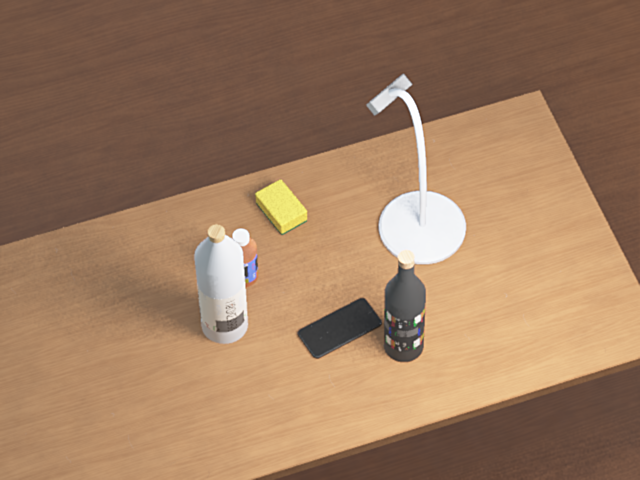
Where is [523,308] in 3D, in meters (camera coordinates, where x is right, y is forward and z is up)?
(0.388, 4.436, -0.131)

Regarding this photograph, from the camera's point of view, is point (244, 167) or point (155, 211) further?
point (244, 167)

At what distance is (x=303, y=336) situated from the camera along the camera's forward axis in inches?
173.16

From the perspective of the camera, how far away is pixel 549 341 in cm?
439.4

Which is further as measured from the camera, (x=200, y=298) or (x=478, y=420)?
(x=478, y=420)

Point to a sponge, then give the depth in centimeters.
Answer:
(281,207), 453.3 centimeters

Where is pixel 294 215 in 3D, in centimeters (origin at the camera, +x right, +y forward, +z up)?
(-5.0, 452.1, 4.8)

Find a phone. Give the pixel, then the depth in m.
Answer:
(339, 328), 4.407 m

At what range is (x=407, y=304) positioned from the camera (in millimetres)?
4213

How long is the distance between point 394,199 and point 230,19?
130.7 centimetres

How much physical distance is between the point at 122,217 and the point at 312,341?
477mm

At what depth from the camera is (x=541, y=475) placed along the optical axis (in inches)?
196.91

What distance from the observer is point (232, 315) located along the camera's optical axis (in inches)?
170.39

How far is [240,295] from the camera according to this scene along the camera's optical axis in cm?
429.8

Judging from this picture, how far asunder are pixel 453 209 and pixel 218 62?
127.5cm

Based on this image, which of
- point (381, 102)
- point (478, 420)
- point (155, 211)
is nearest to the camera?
point (381, 102)

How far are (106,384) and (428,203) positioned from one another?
730 millimetres

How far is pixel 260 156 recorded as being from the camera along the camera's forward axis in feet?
18.022

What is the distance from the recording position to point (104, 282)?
448.4cm
